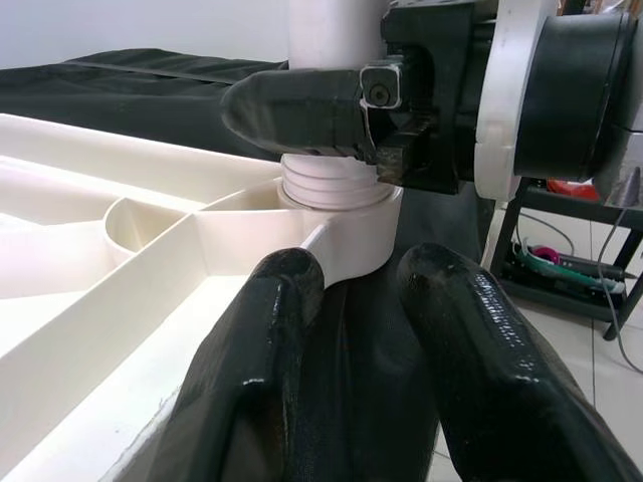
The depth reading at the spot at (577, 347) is 87.8 cm.
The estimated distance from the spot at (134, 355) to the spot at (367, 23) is 12.0 cm.
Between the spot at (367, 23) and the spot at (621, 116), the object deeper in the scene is the spot at (367, 23).
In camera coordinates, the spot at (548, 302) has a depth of 90.4 cm.
